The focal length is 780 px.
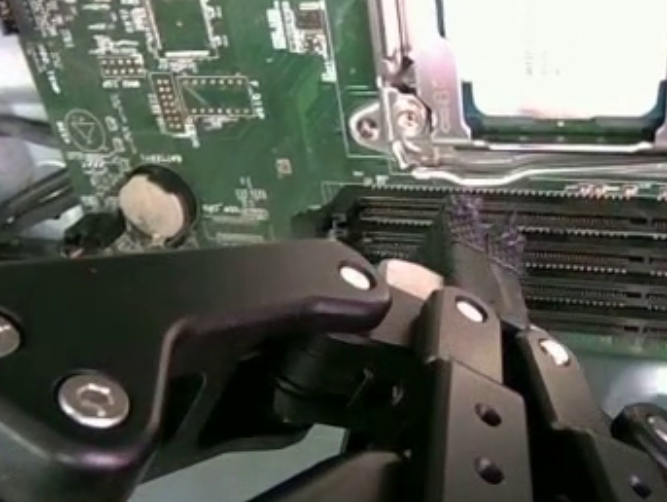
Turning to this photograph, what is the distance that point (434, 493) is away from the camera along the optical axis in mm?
73

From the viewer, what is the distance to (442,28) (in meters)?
0.164

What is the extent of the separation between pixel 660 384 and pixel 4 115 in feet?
0.695

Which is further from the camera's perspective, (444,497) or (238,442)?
(238,442)

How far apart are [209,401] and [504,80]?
0.327ft

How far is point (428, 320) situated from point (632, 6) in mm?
79

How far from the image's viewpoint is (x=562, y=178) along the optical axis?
0.576ft

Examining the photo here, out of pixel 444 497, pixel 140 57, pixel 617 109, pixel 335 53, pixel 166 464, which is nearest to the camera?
pixel 444 497

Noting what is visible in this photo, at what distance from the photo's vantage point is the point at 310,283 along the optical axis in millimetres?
107

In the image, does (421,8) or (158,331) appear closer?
(158,331)

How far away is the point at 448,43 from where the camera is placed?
16.5 cm

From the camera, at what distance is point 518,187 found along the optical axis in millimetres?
181

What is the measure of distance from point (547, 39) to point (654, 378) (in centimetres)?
9.3

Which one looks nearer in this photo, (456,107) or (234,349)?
(234,349)

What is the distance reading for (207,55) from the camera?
19.7 centimetres

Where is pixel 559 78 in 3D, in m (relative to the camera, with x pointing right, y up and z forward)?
(0.047, 0.035, 0.159)

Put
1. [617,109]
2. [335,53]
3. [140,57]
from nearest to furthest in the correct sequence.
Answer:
[617,109], [335,53], [140,57]

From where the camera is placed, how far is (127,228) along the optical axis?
23.7 centimetres

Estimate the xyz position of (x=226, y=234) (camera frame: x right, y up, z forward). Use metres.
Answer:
(-0.030, 0.004, 0.225)

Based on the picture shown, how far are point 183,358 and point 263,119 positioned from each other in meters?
0.120

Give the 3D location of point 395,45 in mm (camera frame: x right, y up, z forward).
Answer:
(14, 44, 171)

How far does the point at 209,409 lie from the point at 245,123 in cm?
11.6

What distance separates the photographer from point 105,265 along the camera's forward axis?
3.61 inches
